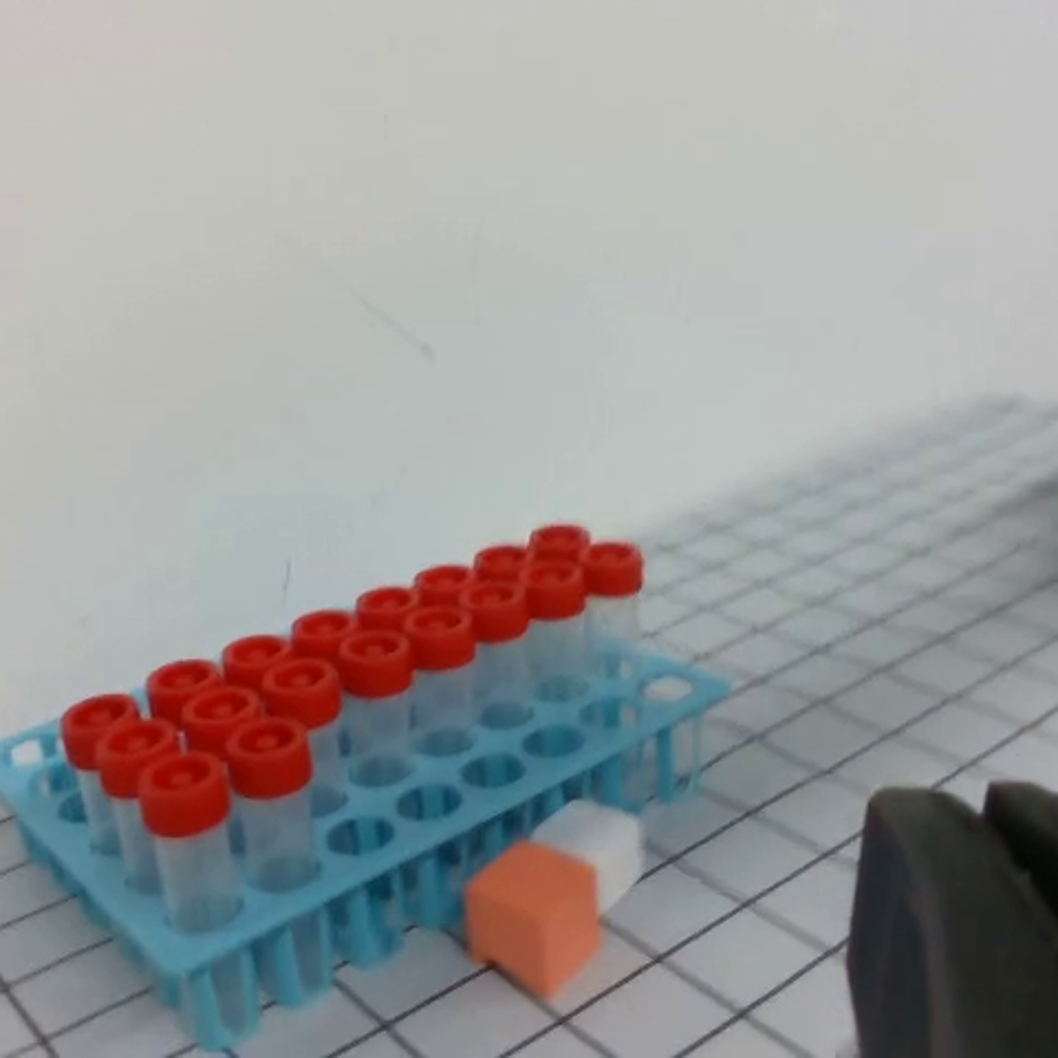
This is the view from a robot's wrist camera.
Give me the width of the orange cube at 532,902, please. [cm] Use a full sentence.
The orange cube at 532,902 is roughly 5.5 cm across.
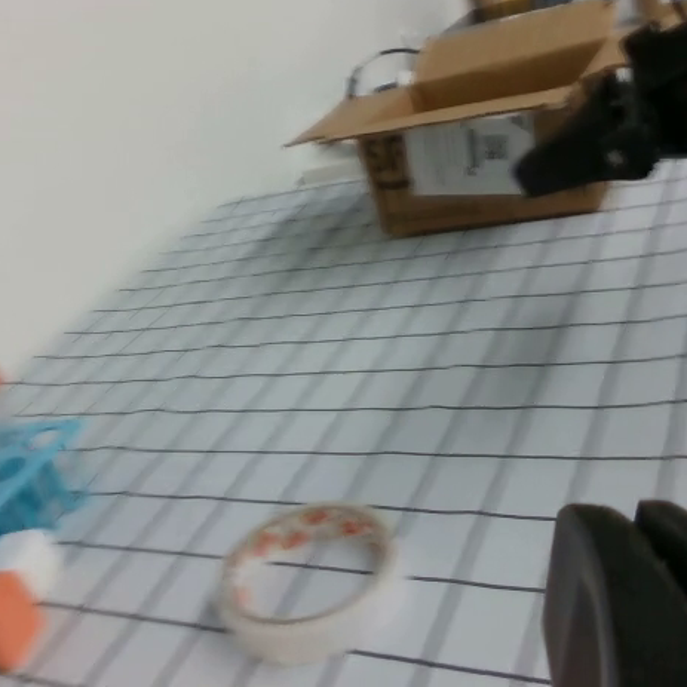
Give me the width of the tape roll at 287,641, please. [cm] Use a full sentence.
The tape roll at 287,641 is roughly 8.7 cm across.
